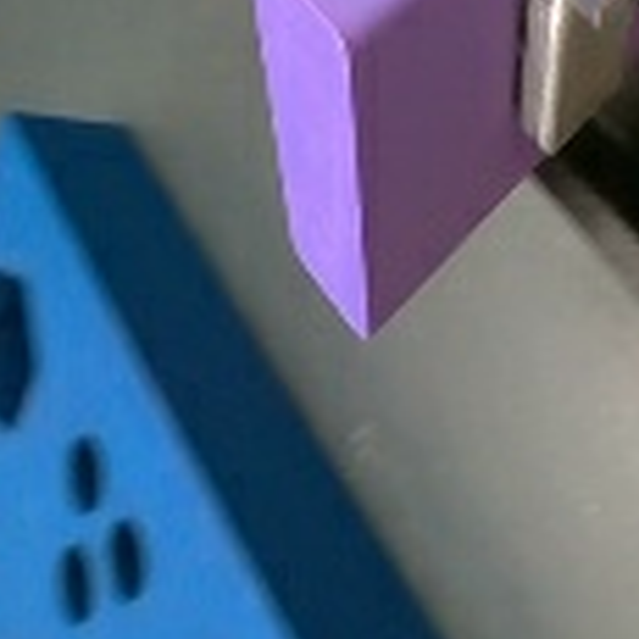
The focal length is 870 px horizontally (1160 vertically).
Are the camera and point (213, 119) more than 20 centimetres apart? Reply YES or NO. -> YES
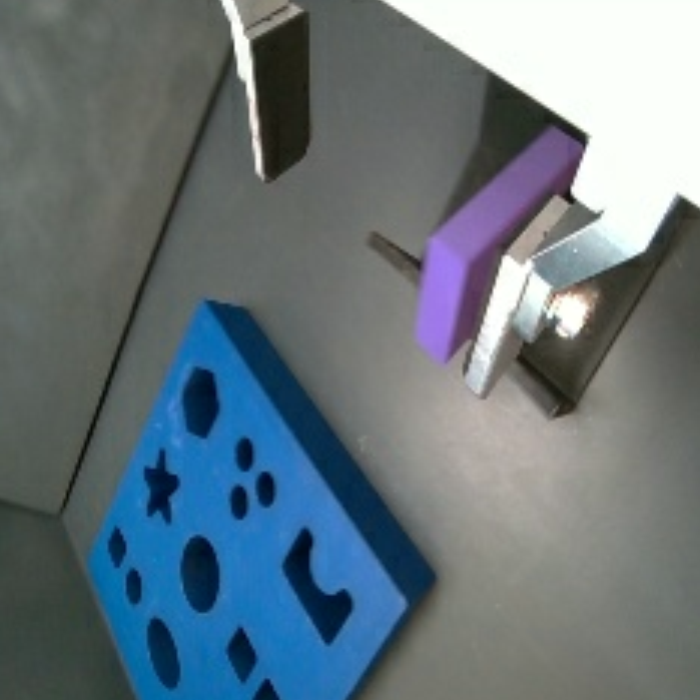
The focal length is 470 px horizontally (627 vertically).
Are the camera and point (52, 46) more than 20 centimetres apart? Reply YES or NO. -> YES
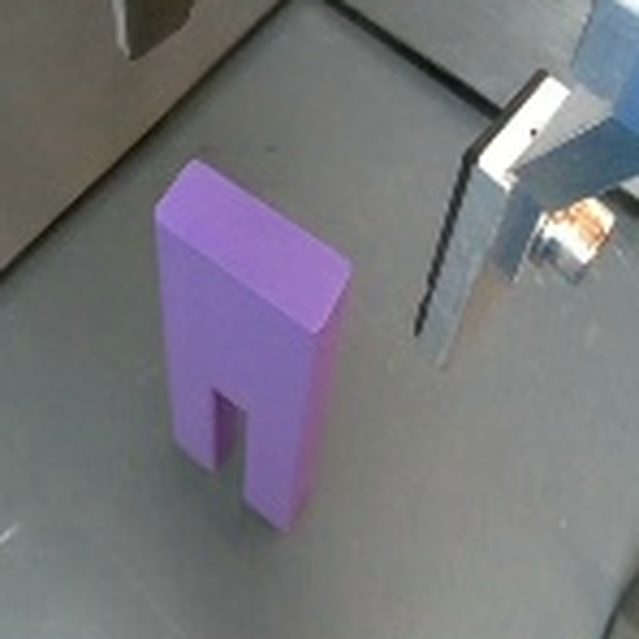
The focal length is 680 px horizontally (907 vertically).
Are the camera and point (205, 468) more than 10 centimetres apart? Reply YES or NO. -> YES
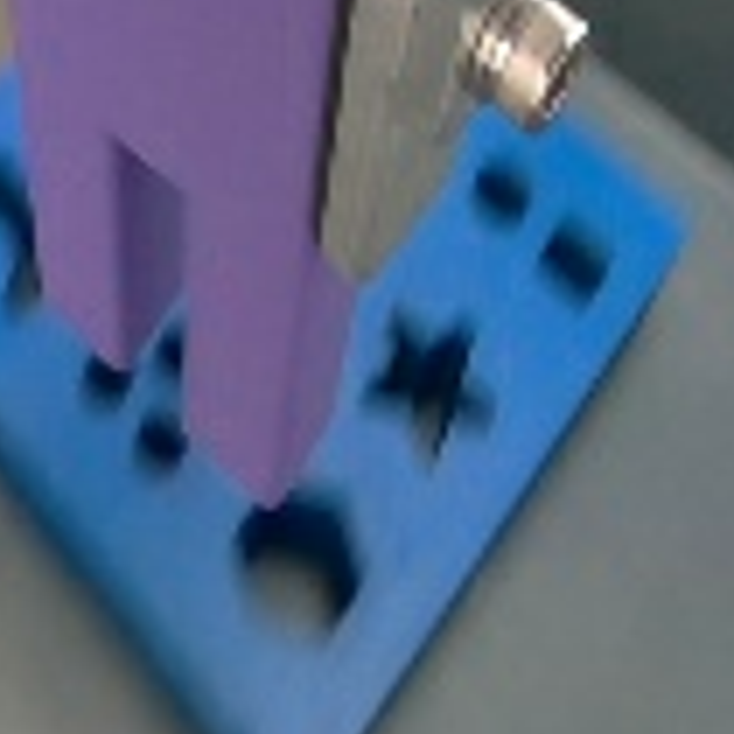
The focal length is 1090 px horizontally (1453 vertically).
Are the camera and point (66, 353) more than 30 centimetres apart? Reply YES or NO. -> YES
